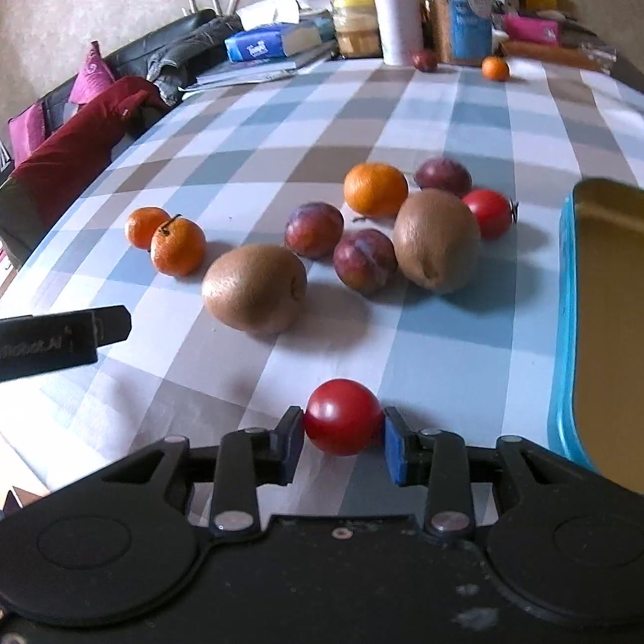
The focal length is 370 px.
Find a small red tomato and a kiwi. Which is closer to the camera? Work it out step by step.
Small red tomato: pixel (496, 213), depth: about 20.7 cm
Kiwi: pixel (253, 289), depth: about 18.2 cm
Comparison: 18.2 < 20.7
Closer to the camera: kiwi
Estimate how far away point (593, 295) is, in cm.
19.0
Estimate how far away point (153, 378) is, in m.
0.211
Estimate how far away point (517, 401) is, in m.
0.168
